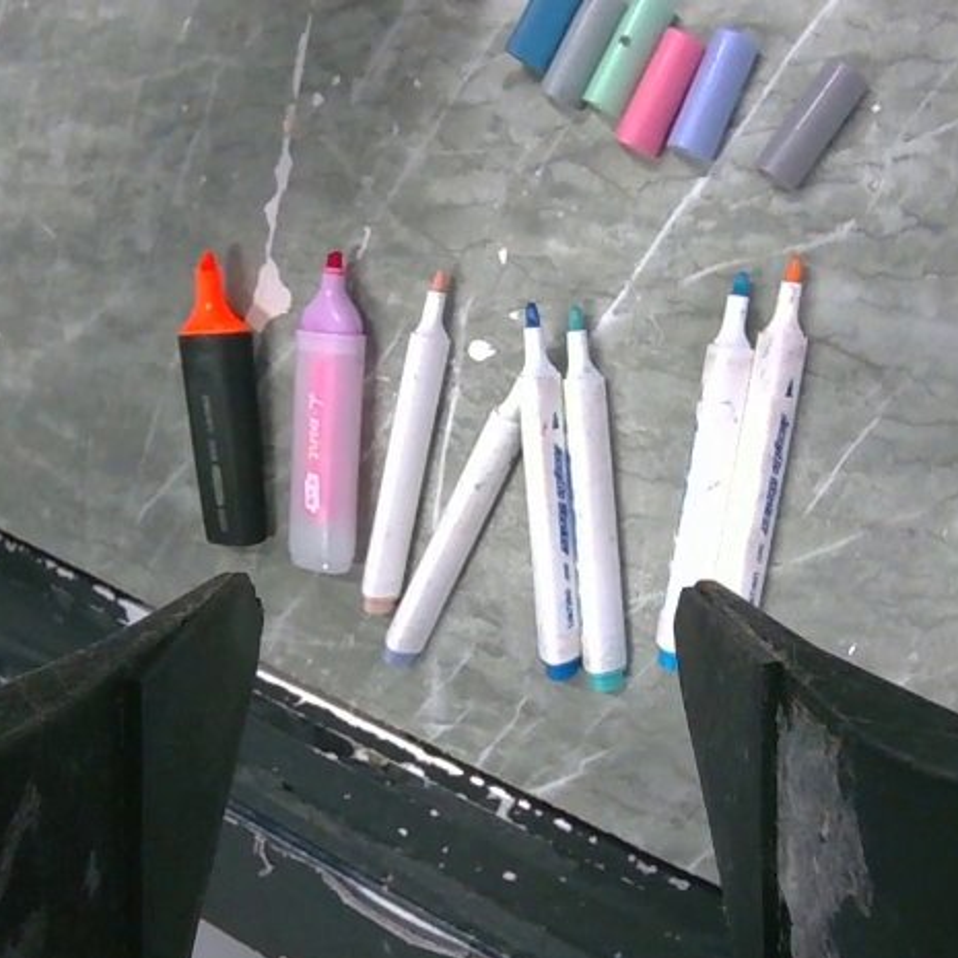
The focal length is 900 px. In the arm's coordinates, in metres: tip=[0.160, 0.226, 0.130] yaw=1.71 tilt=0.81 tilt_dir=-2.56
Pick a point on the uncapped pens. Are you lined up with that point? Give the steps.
Uncapped pens: pixel (571, 497)
Spot straight below the gripper: (659, 496)
Error right in the image ≈ -0.023 m
Error up in the image ≈ -0.001 m
Image right, in the arm's axes = (cos(yaw), sin(yaw)) = (cos(1.71), sin(1.71)) = (-0.139, 0.990)
Image up, in the arm's axes = (-sin(yaw), cos(yaw)) = (-0.990, -0.139)
Move = error right × image right + error up × image up = -0.023 × (-0.139, 0.990) + (-0.001) × (-0.990, -0.139) = (0.004, -0.023) m
Goal = tip + move = (0.160, 0.226) + (0.004, -0.023) = (0.164, 0.203) m
Length of the move = √(0.004² + (-0.023)²) = 0.023 m
Lined up (within 0.02 m)? 0.023 ≥ 0.02, so no
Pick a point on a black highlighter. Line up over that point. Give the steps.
Black highlighter: pixel (219, 423)
Spot straight below the gripper: (659, 496)
Error right in the image ≈ -0.146 m
Error up in the image ≈ 0.017 m
Image right, in the arm's axes = (cos(yaw), sin(yaw)) = (cos(1.71), sin(1.71)) = (-0.139, 0.990)
Image up, in the arm's axes = (-sin(yaw), cos(yaw)) = (-0.990, -0.139)
Move = error right × image right + error up × image up = -0.146 × (-0.139, 0.990) + 0.017 × (-0.990, -0.139) = (0.003, -0.147) m
Goal = tip + move = (0.160, 0.226) + (0.003, -0.147) = (0.163, 0.079) m
Length of the move = √(0.003² + (-0.147)²) = 0.147 m
Lined up before the move (within 0.02 m)? 0.147 ≥ 0.02, so no
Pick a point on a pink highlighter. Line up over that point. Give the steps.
Pink highlighter: pixel (326, 423)
Spot straight below the gripper: (659, 496)
Error right in the image ≈ -0.103 m
Error up in the image ≈ 0.019 m
Image right, in the arm's axes = (cos(yaw), sin(yaw)) = (cos(1.71), sin(1.71)) = (-0.139, 0.990)
Image up, in the arm's axes = (-sin(yaw), cos(yaw)) = (-0.990, -0.139)
Move = error right × image right + error up × image up = -0.103 × (-0.139, 0.990) + 0.019 × (-0.990, -0.139) = (-0.004, -0.105) m
Goal = tip + move = (0.160, 0.226) + (-0.004, -0.105) = (0.156, 0.121) m
Length of the move = √((-0.004)² + (-0.105)²) = 0.105 m
Lined up before the move (within 0.02 m)? 0.105 ≥ 0.02, so no
